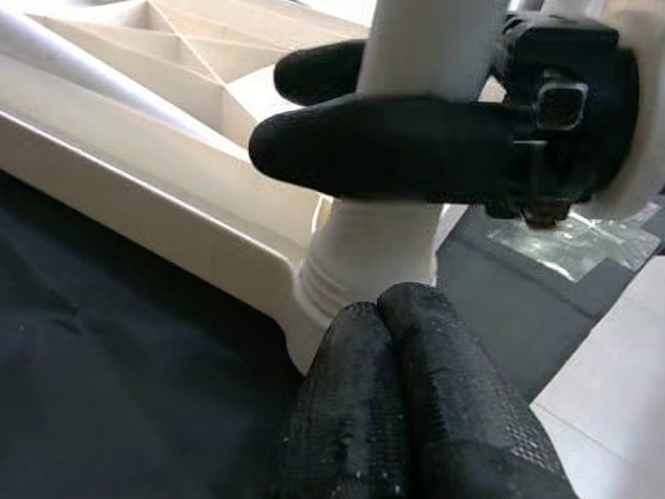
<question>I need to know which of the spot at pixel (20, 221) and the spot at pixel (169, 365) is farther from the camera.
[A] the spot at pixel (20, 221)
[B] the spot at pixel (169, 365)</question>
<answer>[A] the spot at pixel (20, 221)</answer>
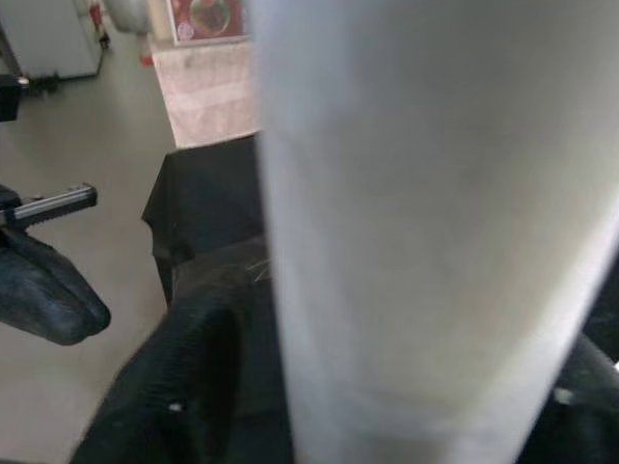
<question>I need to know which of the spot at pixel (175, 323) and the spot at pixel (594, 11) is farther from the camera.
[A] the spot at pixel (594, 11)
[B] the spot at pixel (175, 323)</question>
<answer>[B] the spot at pixel (175, 323)</answer>
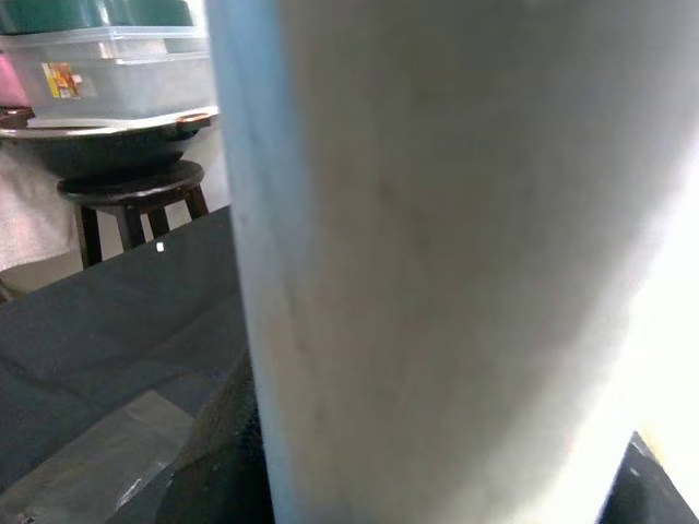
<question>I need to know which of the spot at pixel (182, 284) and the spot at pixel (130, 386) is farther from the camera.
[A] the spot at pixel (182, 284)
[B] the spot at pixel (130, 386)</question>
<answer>[A] the spot at pixel (182, 284)</answer>
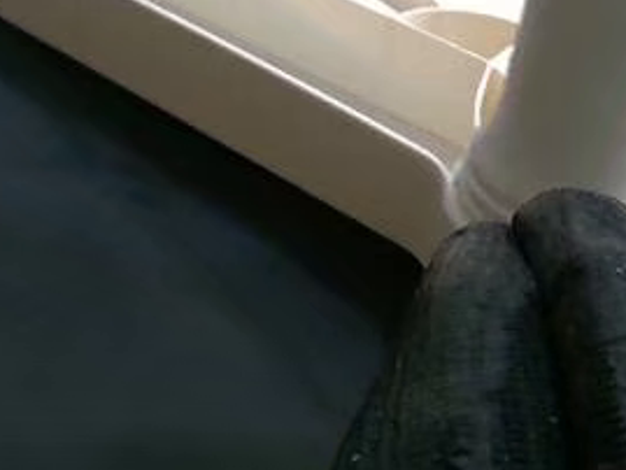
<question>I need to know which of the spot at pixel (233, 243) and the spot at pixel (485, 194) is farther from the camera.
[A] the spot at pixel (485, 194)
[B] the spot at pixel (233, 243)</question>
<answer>[B] the spot at pixel (233, 243)</answer>
